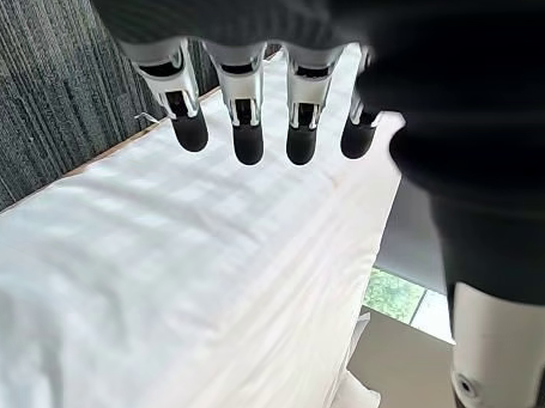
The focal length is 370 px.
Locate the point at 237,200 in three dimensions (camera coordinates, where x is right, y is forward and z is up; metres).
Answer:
(-0.039, 0.434, 0.003)

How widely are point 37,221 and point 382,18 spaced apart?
0.408 meters

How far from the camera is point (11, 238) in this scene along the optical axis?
362 mm

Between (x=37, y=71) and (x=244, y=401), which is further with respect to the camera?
(x=37, y=71)

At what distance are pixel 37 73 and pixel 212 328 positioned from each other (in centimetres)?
62.6

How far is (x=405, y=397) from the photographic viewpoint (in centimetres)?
144.3

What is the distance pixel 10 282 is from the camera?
0.328 m

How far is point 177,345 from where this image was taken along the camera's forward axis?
32.3 cm

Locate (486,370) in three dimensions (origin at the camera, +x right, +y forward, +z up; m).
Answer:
(0.042, 0.069, -0.033)

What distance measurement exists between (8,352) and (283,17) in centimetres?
32.9

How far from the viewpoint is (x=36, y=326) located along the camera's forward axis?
12.00 inches

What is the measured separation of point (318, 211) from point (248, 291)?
0.529 feet

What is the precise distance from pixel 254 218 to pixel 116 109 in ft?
1.955

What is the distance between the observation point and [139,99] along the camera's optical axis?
0.921 metres

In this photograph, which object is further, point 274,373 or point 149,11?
point 274,373

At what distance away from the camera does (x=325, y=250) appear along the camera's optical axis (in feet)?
1.791

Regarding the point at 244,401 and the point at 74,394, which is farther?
the point at 244,401

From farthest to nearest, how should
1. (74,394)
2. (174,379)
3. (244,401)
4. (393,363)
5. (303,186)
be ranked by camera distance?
(393,363) → (303,186) → (244,401) → (174,379) → (74,394)

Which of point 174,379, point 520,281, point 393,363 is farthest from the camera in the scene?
point 393,363

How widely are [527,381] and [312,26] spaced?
0.253ft

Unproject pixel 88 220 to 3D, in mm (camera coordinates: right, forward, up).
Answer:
(-182, 388, -18)

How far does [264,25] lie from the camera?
0.071 meters

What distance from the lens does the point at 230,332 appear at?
357 mm
